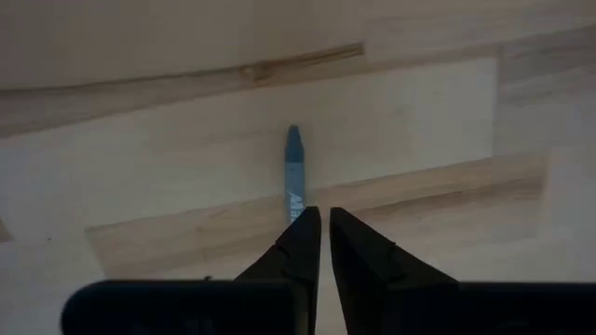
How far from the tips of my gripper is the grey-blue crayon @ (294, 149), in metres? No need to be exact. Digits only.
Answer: 0.03
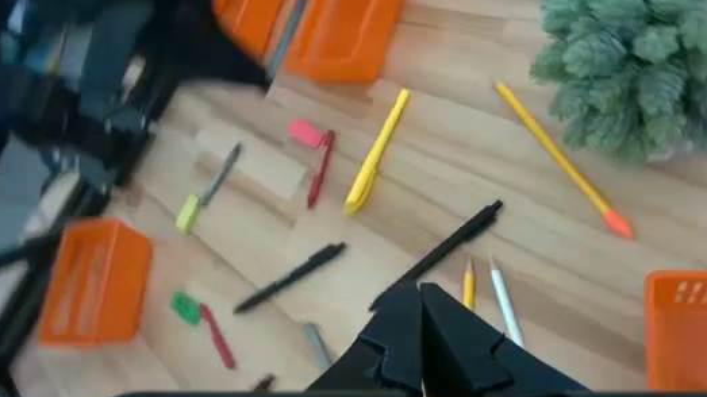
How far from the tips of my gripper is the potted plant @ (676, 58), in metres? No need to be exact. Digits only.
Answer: 0.21
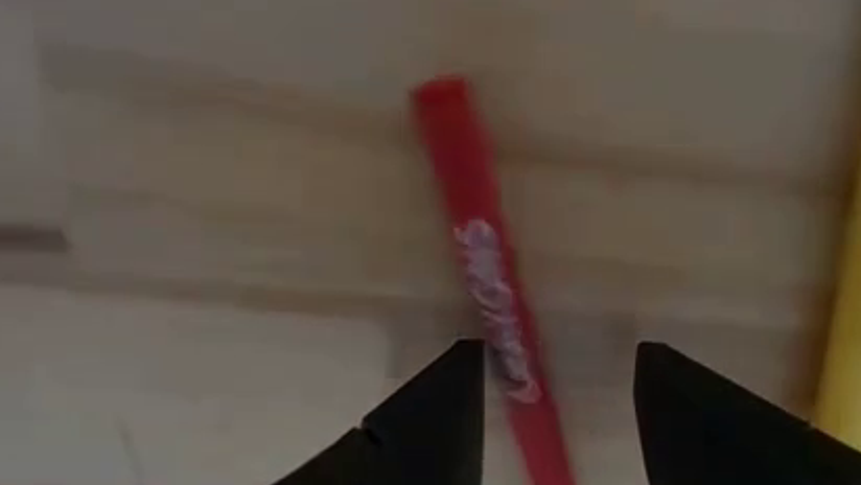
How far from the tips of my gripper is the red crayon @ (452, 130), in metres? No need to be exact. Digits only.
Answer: 0.04
